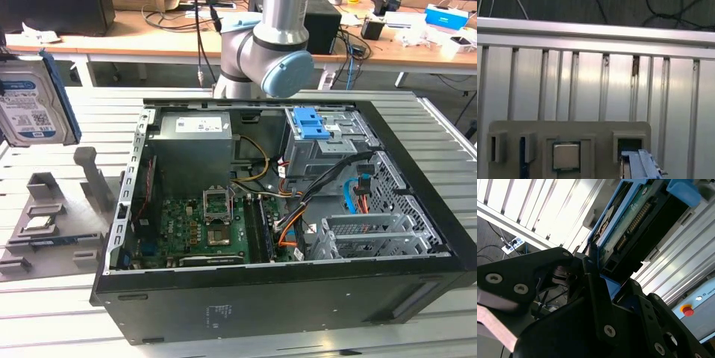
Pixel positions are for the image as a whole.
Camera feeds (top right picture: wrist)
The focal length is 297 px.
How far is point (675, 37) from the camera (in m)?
0.391
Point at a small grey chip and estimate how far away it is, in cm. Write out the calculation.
Location: (565, 155)
Edge pixels: (552, 156), (579, 156)
Size in the image = 579 - 552 = 27 px
Actual size ≈ 3.3 cm
Distance = focal length * actual size / size in the image = 297 * 3.3 / 27 = 36.3 cm
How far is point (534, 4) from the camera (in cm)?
124.3
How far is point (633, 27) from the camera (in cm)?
39.1
